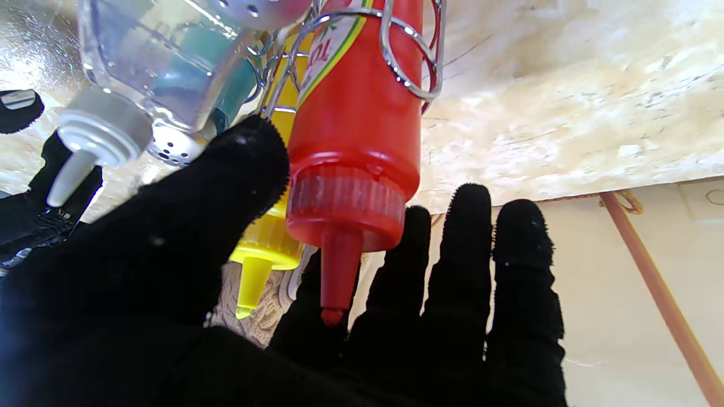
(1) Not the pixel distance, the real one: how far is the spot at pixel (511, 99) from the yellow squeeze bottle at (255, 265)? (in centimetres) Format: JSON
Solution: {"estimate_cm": 19.0}
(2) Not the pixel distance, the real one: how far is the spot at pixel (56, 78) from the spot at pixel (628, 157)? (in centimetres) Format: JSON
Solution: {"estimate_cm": 46.9}
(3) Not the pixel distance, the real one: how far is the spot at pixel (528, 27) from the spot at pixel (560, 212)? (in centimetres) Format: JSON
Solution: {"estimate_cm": 20.2}
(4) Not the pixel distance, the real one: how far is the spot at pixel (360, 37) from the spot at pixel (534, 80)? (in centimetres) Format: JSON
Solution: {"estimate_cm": 14.1}
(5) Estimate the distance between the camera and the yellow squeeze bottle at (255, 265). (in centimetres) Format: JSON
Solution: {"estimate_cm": 13.6}
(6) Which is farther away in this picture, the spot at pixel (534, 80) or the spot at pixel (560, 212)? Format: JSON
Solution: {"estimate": "spot at pixel (560, 212)"}
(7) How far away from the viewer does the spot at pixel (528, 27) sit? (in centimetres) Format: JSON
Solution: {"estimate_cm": 16.4}
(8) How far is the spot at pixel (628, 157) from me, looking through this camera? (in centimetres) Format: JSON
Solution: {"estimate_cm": 23.4}
